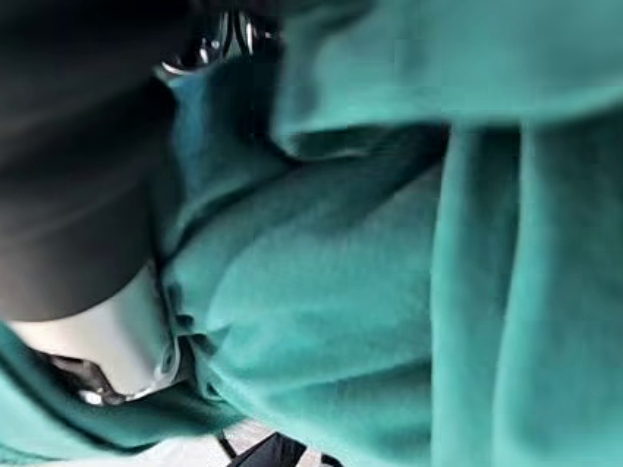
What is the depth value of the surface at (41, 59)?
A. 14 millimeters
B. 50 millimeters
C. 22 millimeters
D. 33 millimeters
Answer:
B
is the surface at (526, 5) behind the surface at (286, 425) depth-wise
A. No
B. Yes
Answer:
A
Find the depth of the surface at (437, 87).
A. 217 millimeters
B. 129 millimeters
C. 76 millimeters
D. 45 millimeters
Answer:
C
